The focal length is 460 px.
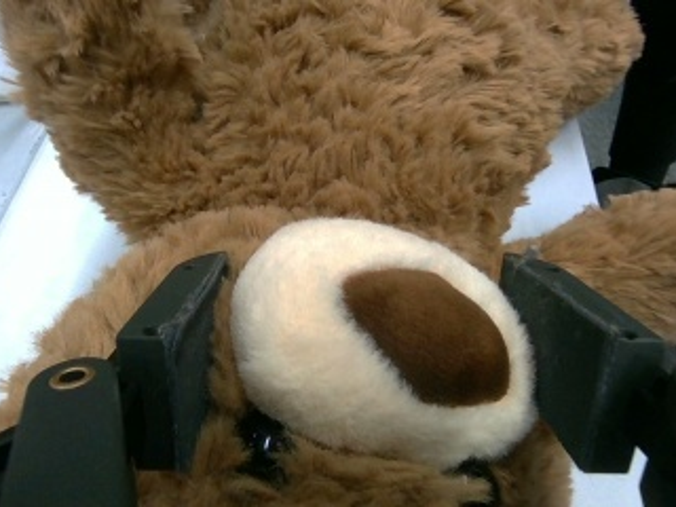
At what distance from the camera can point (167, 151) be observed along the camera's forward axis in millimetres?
169

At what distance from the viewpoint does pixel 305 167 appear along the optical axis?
0.537ft

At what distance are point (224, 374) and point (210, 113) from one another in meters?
0.11

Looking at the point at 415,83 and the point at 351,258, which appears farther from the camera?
the point at 415,83

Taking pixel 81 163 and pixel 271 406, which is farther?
pixel 81 163

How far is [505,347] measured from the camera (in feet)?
0.28

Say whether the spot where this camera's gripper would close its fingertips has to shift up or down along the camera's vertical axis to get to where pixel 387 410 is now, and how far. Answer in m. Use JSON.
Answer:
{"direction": "down", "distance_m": 0.020}

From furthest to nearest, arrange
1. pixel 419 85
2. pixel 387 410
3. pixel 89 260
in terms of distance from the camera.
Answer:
1. pixel 89 260
2. pixel 419 85
3. pixel 387 410

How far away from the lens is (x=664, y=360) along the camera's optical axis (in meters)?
0.07

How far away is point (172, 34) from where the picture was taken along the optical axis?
149 millimetres

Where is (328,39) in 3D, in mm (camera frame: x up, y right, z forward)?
(77, -4, 163)

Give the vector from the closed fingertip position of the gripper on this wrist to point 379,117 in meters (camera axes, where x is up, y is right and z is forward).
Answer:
(0.056, 0.009, 0.049)

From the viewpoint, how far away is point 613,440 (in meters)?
0.07

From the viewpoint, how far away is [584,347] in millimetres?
75

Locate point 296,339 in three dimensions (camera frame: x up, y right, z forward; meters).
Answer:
(-0.015, -0.008, 0.083)

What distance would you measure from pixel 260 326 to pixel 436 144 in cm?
10.3

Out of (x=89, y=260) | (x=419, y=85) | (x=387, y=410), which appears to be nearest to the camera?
(x=387, y=410)

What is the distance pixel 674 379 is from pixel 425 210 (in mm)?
97

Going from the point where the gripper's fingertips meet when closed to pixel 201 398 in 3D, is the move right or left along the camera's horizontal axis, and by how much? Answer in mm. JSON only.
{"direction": "left", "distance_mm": 31}

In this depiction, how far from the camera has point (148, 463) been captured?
7.1 centimetres

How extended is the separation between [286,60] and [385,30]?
0.04 m

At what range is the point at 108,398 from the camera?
0.197 ft

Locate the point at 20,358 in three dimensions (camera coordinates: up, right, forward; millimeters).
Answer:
(-47, -144, 202)

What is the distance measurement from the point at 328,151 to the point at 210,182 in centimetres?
4.6

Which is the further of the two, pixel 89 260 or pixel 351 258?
pixel 89 260

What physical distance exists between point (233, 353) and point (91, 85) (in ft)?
0.40

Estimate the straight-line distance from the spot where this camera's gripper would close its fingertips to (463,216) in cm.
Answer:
5.7
